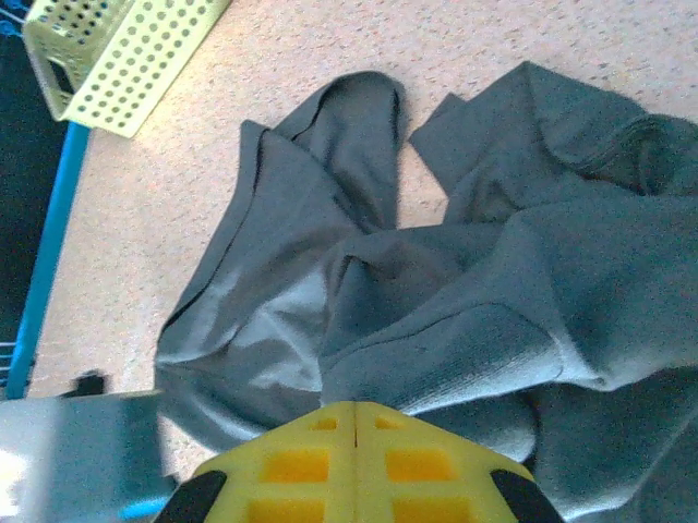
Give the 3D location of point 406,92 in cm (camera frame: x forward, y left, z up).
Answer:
(34.1, -4.5, 13.9)

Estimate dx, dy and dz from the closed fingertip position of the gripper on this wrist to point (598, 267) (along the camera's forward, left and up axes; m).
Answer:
(0.072, -0.095, 0.034)

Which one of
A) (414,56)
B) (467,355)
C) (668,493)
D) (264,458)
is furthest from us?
(414,56)

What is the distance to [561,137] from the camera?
0.25 meters

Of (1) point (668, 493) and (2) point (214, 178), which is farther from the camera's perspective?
(2) point (214, 178)

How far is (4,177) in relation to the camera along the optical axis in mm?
584

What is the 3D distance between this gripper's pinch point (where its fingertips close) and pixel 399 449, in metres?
0.02

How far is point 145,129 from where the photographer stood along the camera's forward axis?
517 mm

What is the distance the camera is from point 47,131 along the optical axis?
0.62m

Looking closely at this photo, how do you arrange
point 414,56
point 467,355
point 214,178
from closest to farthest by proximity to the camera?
point 467,355
point 414,56
point 214,178

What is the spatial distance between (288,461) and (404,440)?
0.065 ft

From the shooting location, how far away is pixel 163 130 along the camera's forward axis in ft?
1.64

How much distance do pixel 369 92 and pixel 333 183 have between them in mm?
87

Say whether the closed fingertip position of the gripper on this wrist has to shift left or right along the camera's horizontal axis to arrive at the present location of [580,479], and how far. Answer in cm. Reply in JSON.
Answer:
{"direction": "right", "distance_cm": 9.2}

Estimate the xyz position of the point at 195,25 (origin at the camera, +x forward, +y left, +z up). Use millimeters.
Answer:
(462, 169, 263)

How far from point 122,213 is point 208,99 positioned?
0.582 ft

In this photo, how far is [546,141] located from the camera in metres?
0.25

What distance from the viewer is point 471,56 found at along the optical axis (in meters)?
0.32

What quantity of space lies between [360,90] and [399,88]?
34 millimetres

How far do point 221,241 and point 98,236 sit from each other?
0.23 m

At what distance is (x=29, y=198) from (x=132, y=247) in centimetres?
25.2

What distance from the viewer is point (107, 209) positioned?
0.53m

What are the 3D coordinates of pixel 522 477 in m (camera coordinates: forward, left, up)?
(0.061, -0.025, -0.031)

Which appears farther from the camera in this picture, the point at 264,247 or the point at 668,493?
the point at 264,247

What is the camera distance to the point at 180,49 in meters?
0.47

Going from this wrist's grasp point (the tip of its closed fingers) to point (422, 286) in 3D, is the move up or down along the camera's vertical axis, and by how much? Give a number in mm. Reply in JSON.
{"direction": "up", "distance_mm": 22}

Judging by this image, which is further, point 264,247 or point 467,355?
point 264,247
